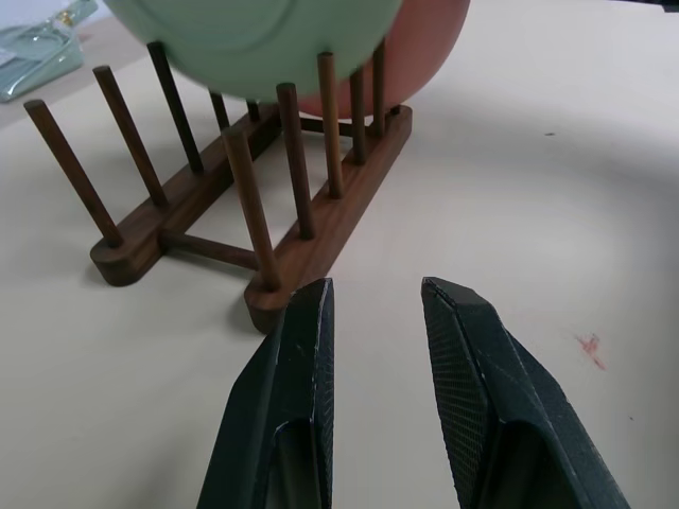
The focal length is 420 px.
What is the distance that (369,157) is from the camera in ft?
0.91

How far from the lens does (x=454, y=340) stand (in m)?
0.07

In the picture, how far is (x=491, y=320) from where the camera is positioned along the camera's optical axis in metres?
0.07

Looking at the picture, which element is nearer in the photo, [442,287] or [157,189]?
[442,287]

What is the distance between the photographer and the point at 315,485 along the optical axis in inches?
2.51

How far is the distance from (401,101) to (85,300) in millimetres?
241

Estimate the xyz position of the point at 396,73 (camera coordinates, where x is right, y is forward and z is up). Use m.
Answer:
(0.037, 0.270, 0.118)

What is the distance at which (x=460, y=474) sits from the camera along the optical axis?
0.242ft

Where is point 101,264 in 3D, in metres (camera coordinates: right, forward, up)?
(-0.127, 0.222, -0.005)

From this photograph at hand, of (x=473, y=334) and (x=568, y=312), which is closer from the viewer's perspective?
(x=473, y=334)

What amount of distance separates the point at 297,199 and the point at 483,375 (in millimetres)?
153

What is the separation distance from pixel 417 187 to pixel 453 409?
8.70 inches

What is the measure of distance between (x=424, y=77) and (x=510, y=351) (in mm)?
256

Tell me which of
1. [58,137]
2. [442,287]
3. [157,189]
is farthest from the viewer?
[157,189]

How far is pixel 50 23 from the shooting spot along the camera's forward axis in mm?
505

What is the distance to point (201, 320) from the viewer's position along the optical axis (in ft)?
0.70

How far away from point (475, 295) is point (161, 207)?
21.7 cm

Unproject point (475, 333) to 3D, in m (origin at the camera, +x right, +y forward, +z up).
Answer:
(0.023, 0.072, -0.013)

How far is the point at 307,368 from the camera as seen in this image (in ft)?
0.22

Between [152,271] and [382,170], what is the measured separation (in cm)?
15.7

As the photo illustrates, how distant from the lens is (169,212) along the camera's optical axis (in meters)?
0.25

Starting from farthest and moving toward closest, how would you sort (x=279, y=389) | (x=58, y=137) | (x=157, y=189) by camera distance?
(x=157, y=189), (x=58, y=137), (x=279, y=389)
